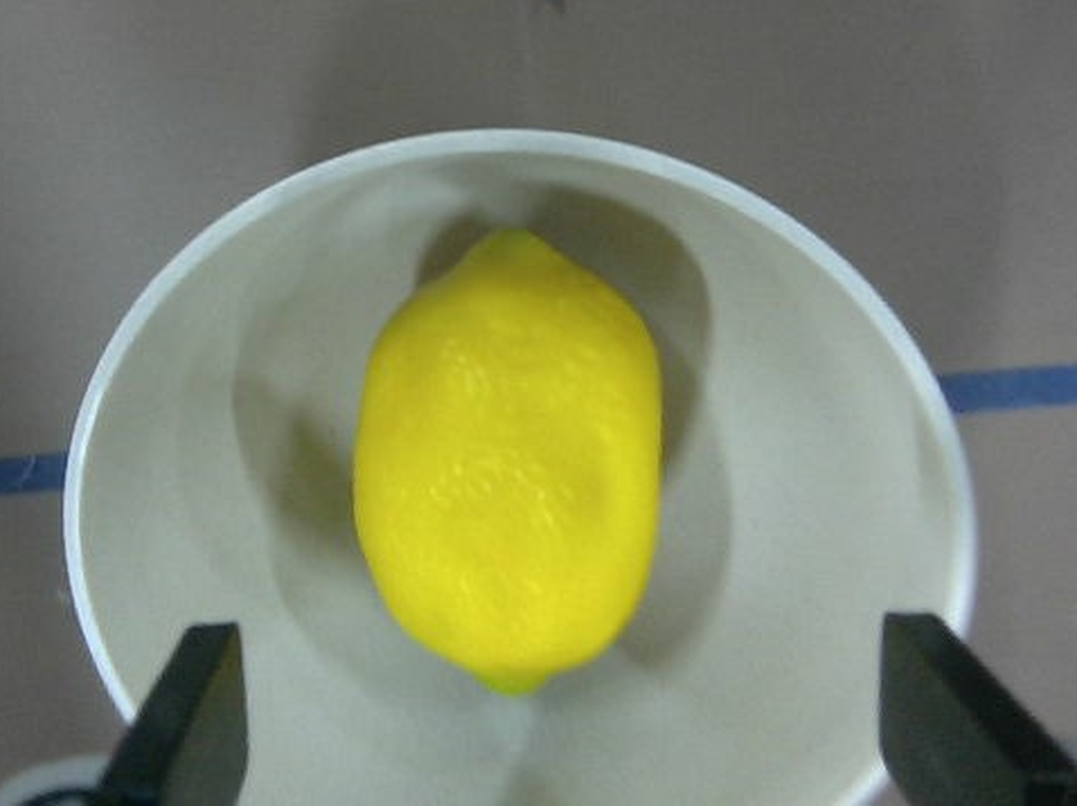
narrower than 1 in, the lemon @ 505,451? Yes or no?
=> No
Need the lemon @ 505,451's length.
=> About 0.091 m.
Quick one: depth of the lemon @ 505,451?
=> About 0.181 m from the camera.
